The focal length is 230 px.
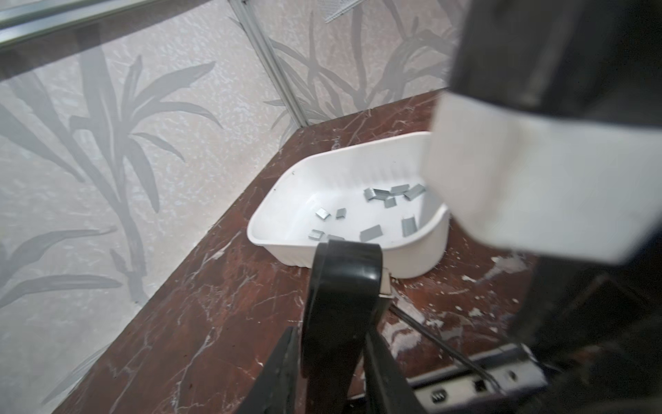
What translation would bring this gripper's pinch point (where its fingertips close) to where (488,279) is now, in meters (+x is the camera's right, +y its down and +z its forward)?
(0.135, 0.008, 0.103)

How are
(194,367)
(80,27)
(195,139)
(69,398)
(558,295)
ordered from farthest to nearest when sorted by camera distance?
1. (195,139)
2. (80,27)
3. (69,398)
4. (194,367)
5. (558,295)

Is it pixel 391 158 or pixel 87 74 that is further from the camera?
pixel 87 74

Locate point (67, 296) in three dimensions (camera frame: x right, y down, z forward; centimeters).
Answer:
(-42.4, 13.6, 37.4)

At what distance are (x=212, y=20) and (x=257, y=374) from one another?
2.310 feet

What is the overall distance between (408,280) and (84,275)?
20.40 inches

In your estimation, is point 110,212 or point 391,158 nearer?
point 391,158

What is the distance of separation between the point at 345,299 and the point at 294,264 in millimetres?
232

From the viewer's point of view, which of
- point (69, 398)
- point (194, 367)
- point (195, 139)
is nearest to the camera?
point (194, 367)

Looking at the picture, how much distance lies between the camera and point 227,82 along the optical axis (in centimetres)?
59.8

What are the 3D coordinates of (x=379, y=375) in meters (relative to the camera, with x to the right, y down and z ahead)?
(0.014, 0.046, 0.067)

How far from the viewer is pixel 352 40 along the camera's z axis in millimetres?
566

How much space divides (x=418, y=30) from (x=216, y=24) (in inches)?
18.98

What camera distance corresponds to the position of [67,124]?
1.244 ft

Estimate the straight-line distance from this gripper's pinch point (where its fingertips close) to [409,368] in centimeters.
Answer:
12.6

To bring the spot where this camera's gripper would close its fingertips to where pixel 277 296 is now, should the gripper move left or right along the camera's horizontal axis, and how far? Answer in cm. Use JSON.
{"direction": "left", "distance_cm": 6.5}

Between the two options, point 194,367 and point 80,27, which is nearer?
point 194,367

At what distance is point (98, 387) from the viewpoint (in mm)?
323

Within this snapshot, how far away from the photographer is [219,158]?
0.58 meters

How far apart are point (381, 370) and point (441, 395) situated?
0.210 ft

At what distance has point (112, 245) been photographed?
418 millimetres

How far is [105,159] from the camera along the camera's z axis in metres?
0.41

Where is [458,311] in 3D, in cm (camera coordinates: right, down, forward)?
(10.6, 8.1, 19.2)

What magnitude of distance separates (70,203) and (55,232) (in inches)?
1.79

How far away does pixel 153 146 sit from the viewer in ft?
1.55

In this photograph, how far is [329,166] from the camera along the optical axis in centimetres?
36.1

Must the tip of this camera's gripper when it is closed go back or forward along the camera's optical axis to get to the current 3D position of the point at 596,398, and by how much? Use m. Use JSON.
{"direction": "back", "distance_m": 0.021}
